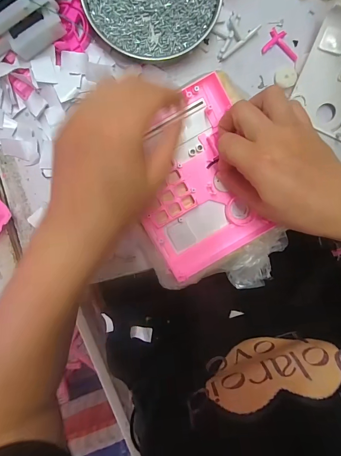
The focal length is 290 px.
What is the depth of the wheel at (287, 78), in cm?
31.6
